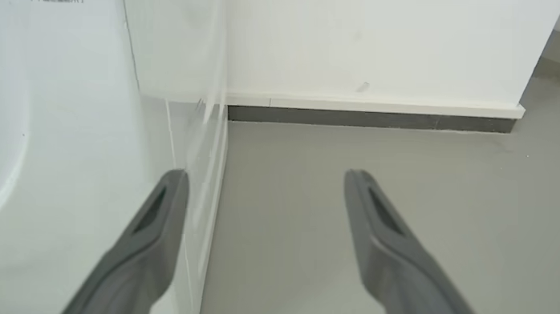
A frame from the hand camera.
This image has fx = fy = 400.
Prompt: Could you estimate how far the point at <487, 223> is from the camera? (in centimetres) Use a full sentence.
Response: Along the camera's viewing axis, the point at <487, 223> is 74.0 cm out.

